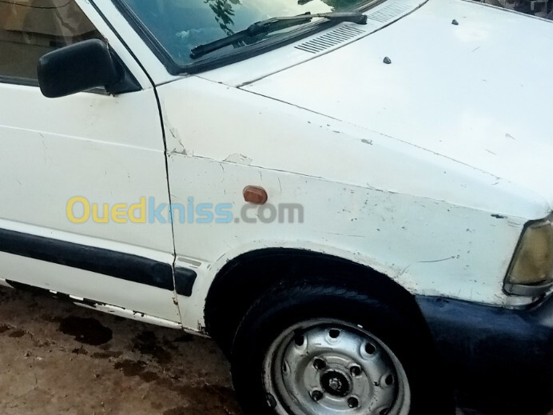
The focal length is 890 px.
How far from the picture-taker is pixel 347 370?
272 centimetres

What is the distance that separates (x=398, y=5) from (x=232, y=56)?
3.24ft

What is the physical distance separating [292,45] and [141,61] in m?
0.53

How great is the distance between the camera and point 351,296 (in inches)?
101

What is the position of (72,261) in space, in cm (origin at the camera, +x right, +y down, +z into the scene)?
(-71, 19, 305)

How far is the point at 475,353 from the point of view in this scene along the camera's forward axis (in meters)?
2.41

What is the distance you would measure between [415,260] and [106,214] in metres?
1.05

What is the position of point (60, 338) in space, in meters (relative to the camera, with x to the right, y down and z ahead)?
(-0.93, 0.56, 3.73)

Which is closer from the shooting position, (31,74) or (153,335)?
(31,74)

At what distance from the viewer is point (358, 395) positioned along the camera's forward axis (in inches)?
108

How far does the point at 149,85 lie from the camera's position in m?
2.68

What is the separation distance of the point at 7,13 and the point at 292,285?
139 centimetres

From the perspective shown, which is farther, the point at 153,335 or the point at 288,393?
the point at 153,335

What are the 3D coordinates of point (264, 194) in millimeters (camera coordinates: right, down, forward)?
(-36, -37, 2565)

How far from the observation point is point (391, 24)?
10.6ft

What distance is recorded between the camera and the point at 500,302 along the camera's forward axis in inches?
93.9

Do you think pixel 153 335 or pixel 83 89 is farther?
pixel 153 335

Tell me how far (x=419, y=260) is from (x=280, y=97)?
2.00 feet

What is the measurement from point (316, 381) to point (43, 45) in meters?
1.43

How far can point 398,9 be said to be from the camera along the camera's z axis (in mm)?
3433

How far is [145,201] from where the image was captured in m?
2.80
